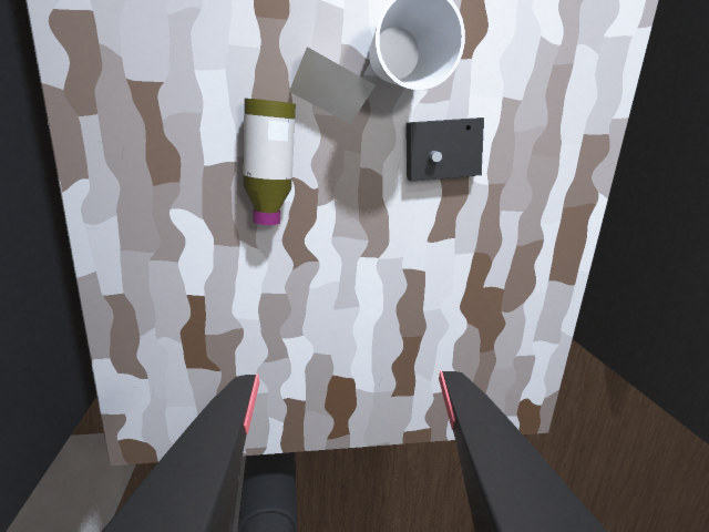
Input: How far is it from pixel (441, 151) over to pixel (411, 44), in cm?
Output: ~11.7 centimetres.
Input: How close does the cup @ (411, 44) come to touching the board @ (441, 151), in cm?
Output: ~4.1 centimetres.
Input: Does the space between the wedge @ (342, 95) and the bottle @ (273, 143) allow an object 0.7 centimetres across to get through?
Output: Yes.
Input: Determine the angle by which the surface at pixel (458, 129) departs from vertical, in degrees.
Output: ~90 degrees.
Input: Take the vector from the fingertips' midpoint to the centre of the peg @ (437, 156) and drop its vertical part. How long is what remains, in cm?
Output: ~15.6 centimetres.
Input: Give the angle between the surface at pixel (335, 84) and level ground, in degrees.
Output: ~49 degrees.
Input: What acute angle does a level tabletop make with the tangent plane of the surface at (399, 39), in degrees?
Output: ~0 degrees.
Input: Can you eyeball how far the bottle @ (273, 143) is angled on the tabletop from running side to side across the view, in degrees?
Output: ~84 degrees.
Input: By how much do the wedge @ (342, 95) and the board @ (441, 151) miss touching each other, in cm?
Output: ~5.7 centimetres.
